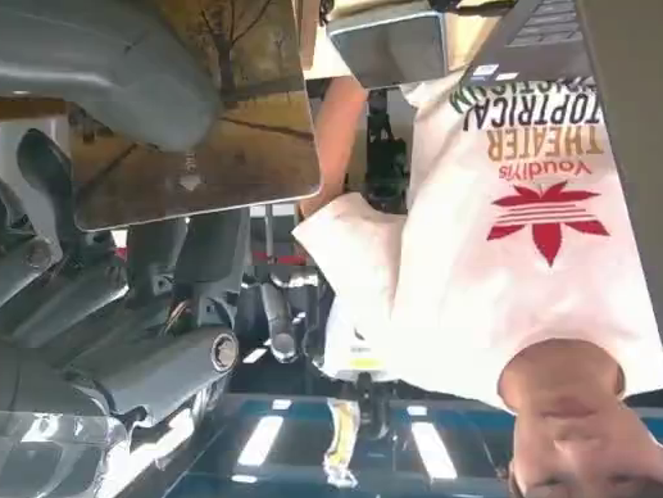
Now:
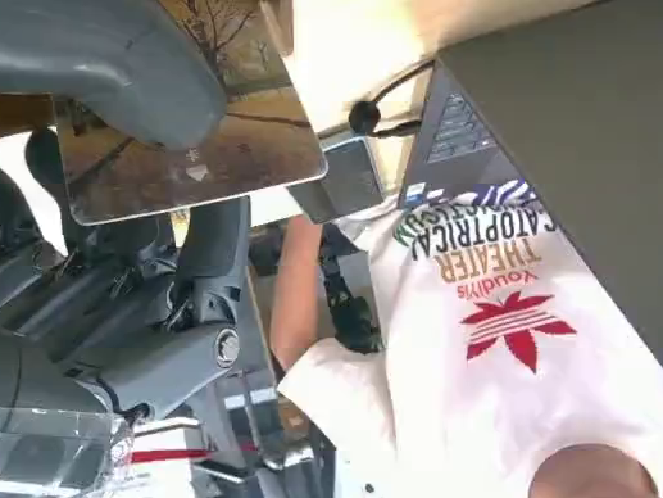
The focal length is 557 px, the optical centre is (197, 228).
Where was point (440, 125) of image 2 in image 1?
[537, 9]
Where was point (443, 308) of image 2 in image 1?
[478, 185]
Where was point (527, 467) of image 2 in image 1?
[511, 347]
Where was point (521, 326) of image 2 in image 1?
[554, 218]
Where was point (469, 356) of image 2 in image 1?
[491, 237]
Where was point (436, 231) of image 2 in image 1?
[497, 103]
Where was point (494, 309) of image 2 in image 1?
[532, 196]
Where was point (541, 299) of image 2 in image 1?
[585, 195]
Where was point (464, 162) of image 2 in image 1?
[552, 50]
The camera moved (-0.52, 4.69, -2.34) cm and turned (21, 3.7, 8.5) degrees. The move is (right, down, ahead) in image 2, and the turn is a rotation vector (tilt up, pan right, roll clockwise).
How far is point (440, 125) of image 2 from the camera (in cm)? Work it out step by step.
Same point in image 1: (537, 9)
Lens distortion: small
With the camera's turn undone = (537, 9) rotated by (-21, -3.7, -8.5) degrees = (447, 187)
Parallax in y = 187 - 125 = 62 px
Pixels from centre = 187 - 228 = -41 px
Depth = (focal length * move down - pixels from centre * move ahead) / parallax = (557 * 4.69 - (-41) * (-2.34)) / 62 = (2612.33 - 95.94) / 62 = 2516.39 / 62 = 40.6 cm
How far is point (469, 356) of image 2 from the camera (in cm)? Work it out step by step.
Same point in image 1: (491, 237)
Lens distortion: small
With the camera's turn undone = (491, 237) rotated by (-21, -3.7, -8.5) degrees = (476, 403)
Parallax in y = 403 - 356 = 47 px
Pixels from centre = 403 - 228 = 175 px
Depth = (focal length * move down - pixels from centre * move ahead) / parallax = (557 * 4.69 - 175 * (-2.34)) / 47 = (2612.33 - (-409.5)) / 47 = 3021.83 / 47 = 64.3 cm
